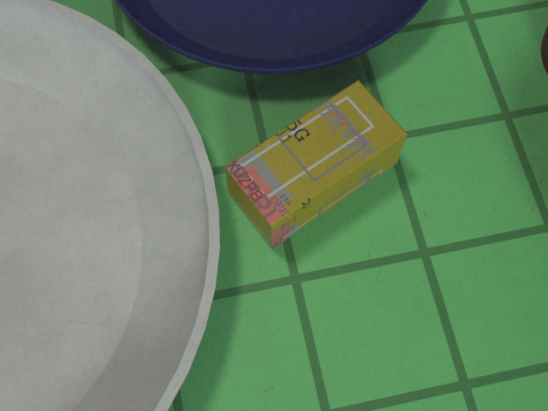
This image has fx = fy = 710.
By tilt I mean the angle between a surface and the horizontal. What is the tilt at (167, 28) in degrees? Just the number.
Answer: 28
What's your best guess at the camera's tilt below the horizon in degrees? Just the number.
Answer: 68
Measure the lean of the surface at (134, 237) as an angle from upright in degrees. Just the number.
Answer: 90
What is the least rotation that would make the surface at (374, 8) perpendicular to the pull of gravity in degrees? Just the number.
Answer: 0
